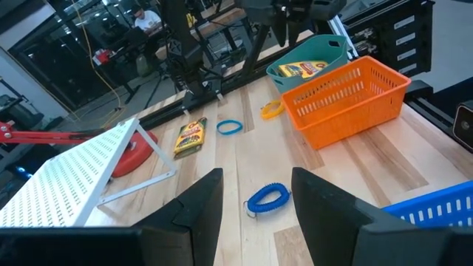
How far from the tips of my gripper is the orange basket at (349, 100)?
Measured from the fingertips, the orange basket at (349, 100) is 0.356m away.
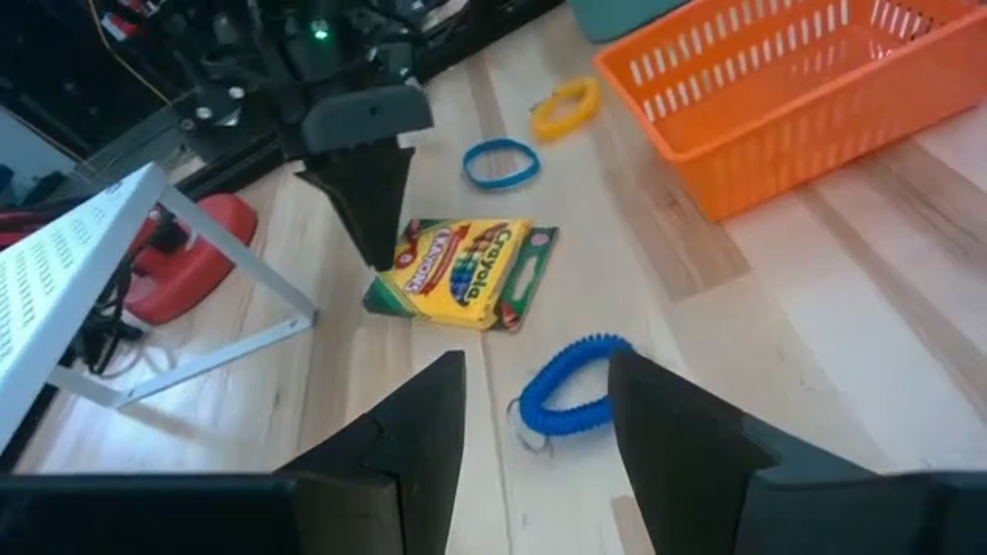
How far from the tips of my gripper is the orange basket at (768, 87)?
Measured from the fingertips, the orange basket at (768, 87) is 0.256m away.
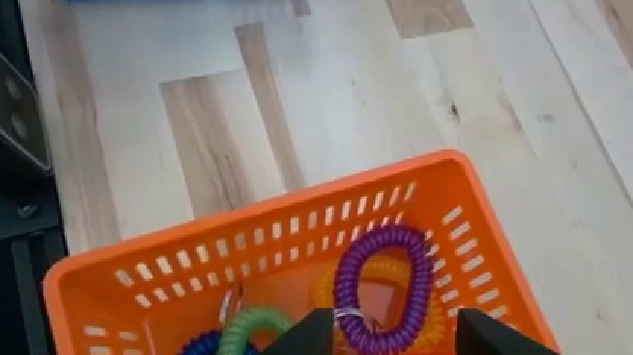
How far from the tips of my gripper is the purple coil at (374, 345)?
Measured from the fingertips, the purple coil at (374, 345) is 0.088m away.
